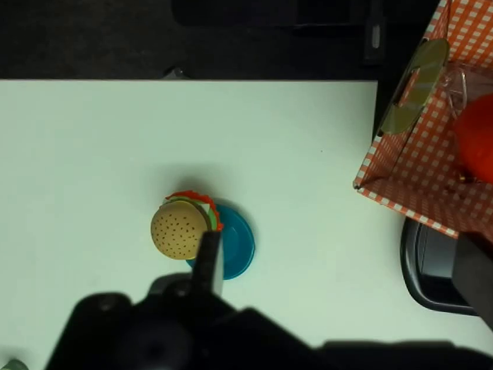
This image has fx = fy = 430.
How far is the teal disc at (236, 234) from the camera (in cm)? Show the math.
True size ≈ 8.5 cm
Edges: (234, 208), (240, 274)
Size in the image = √((240 - 234)² + (274 - 208)²) = 66 px
Depth = focal length × true size / size in the image = 430 × 8.5 / 66 = 55.4 cm
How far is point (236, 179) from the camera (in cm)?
51.3
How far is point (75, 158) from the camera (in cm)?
56.0
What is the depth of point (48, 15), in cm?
142.8
